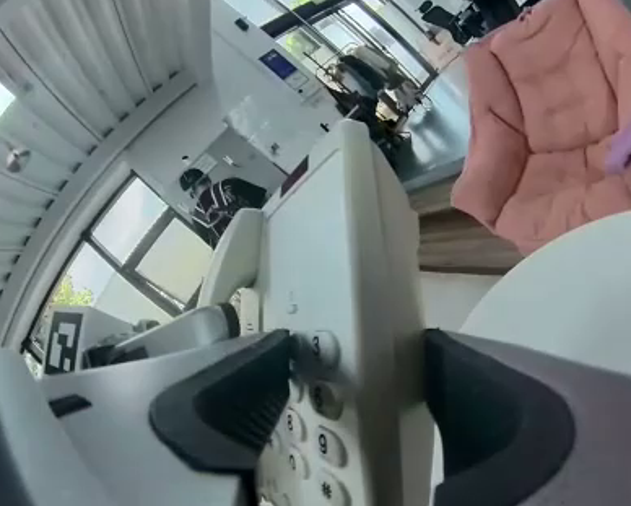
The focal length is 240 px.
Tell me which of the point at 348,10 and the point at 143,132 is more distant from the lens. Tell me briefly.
I think the point at 348,10.
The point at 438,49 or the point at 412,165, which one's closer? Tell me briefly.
the point at 412,165
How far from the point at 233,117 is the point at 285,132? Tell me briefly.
roughly 0.56 m
